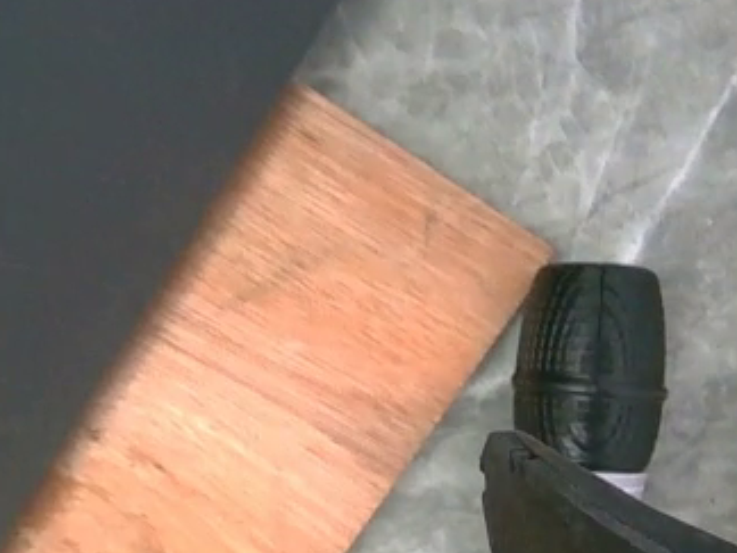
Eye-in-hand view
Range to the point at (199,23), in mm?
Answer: 272 millimeters
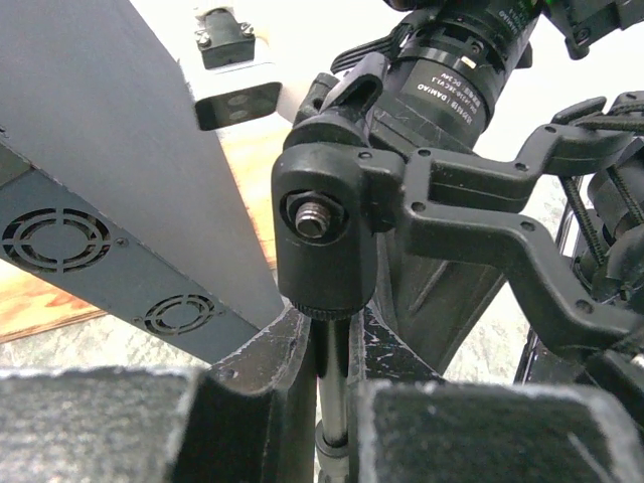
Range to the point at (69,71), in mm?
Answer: 239 millimeters
